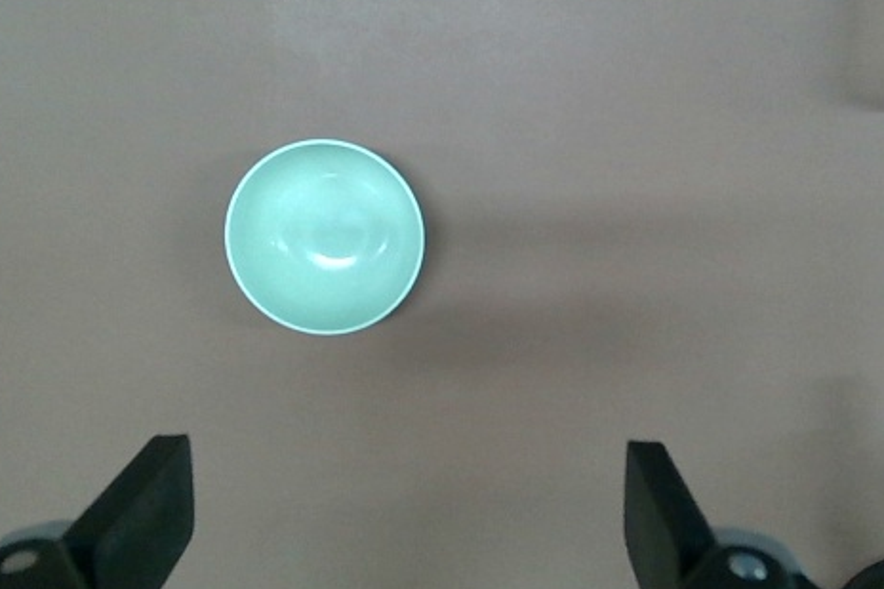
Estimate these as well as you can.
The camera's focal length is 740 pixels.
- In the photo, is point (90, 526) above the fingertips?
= no
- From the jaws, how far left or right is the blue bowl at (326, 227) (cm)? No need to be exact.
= left by 9
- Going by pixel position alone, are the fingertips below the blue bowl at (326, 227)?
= yes
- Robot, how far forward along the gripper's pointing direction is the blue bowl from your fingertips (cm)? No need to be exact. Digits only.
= 38
